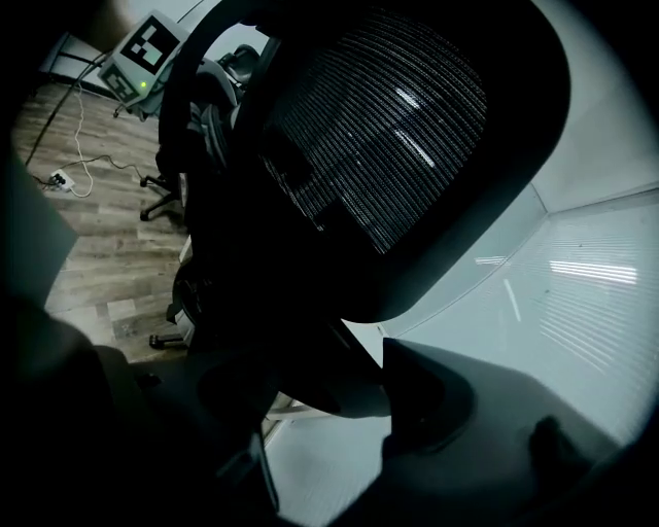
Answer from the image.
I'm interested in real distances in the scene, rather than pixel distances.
- distance the spot at pixel (452,306) to the spot at pixel (402,322): 35.5 centimeters
- lens-to-spot at pixel (452,285) distance: 87.4 centimeters
- the spot at pixel (452,306) compared to the spot at pixel (436,341), nearer: the spot at pixel (436,341)
- distance from the spot at pixel (436,341) to the spot at pixel (466,344): 17.9 centimeters
- camera depth of the spot at pixel (402,322): 97.7 centimeters
- the spot at pixel (445,287) or the spot at pixel (466,344) farther away: the spot at pixel (445,287)
- the spot at pixel (426,315) depth: 92.5 centimeters
